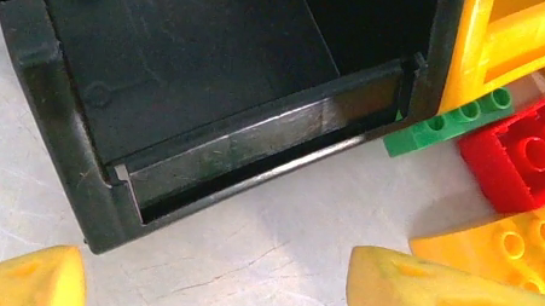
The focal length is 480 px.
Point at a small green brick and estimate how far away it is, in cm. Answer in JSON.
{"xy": [494, 107], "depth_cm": 17.8}
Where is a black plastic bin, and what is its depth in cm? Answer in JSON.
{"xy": [193, 68], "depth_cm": 18.0}
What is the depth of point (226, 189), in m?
0.138
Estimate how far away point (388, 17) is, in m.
0.154
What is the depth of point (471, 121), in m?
0.174
